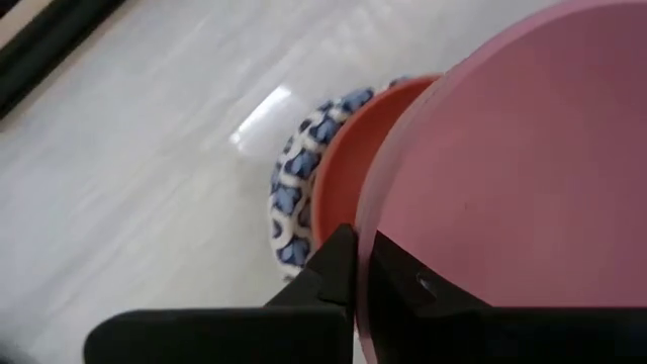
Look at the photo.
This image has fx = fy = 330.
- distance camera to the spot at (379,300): 3.1 in.
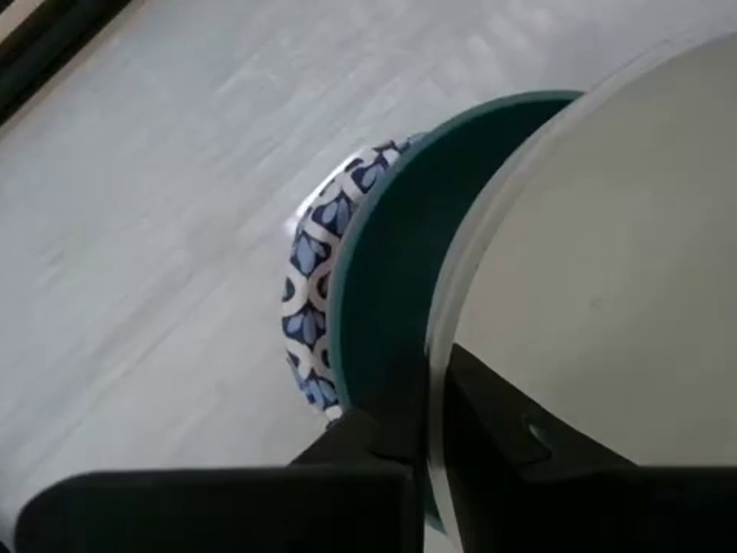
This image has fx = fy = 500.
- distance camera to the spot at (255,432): 12.4 in.
